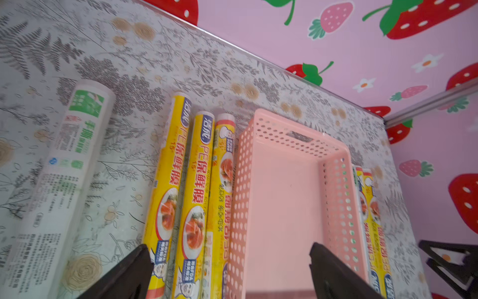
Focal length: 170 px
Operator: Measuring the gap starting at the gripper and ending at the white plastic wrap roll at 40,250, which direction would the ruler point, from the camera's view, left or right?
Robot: left
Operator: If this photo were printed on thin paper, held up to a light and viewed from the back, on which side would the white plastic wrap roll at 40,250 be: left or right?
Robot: right
